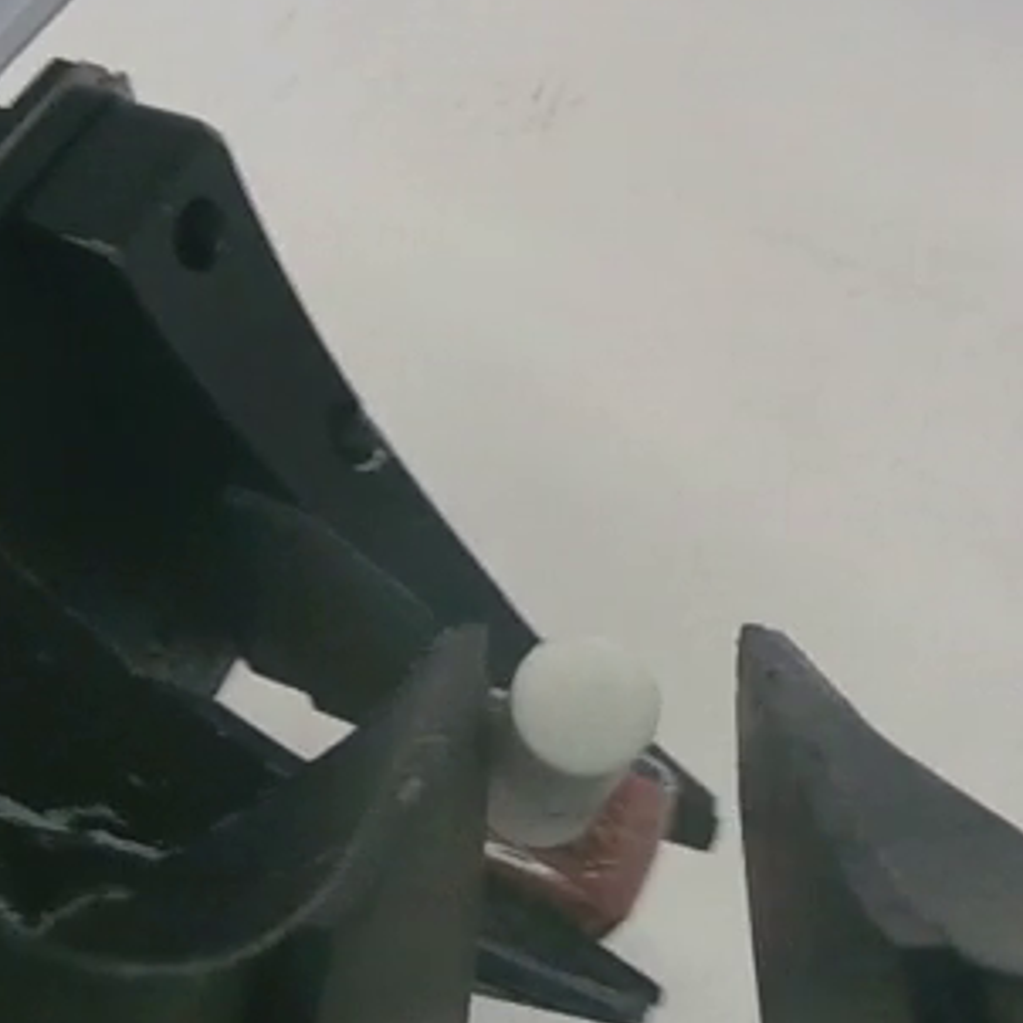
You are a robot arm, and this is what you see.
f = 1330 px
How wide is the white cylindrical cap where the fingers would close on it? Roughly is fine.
14 millimetres
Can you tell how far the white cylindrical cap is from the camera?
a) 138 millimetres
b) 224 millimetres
a
